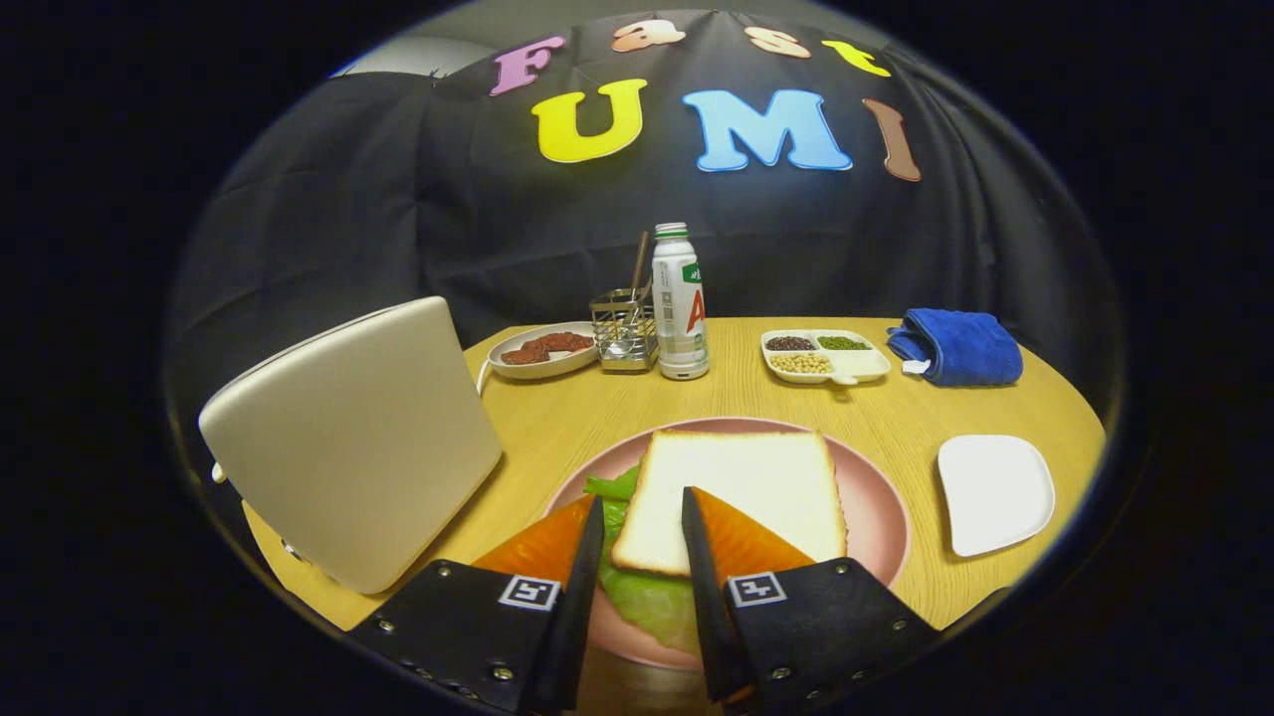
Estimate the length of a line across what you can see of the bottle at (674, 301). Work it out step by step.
True size ≈ 5.4 cm
Edge pixels: (654, 303), (703, 299)
Apparent size = √((703 - 654)² + (303 - 299)²) = 49 px
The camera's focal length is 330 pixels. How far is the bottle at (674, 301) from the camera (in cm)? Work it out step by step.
Distance from the camera = focal length × true size / apparent size = 330 × 5.4 / 49 = 36.4 cm
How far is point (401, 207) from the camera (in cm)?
67.2
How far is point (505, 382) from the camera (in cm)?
43.3
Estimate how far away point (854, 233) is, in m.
0.549
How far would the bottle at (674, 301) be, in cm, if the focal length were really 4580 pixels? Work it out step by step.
Distance from the camera = focal length × true size / apparent size = 4580 × 5.4 / 49 = 504.7 cm
